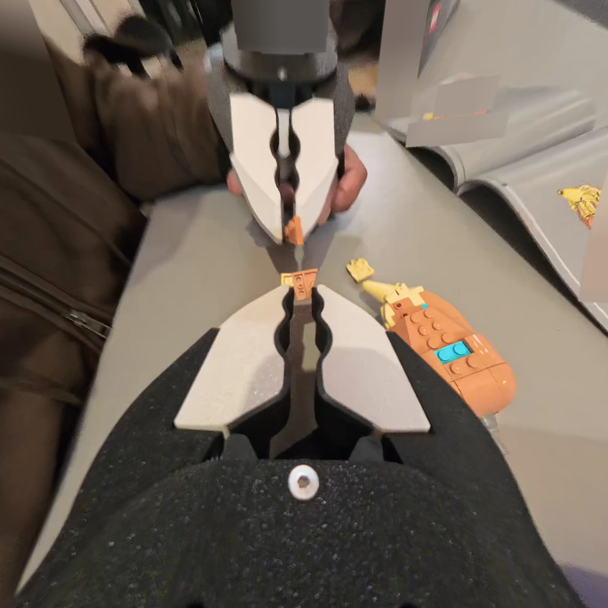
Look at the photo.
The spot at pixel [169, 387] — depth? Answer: The camera is separated from the spot at pixel [169, 387] by 0.073 meters.
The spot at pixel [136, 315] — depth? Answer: The camera is separated from the spot at pixel [136, 315] by 0.233 meters.
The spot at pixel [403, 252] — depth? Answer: The camera is separated from the spot at pixel [403, 252] by 0.212 meters.
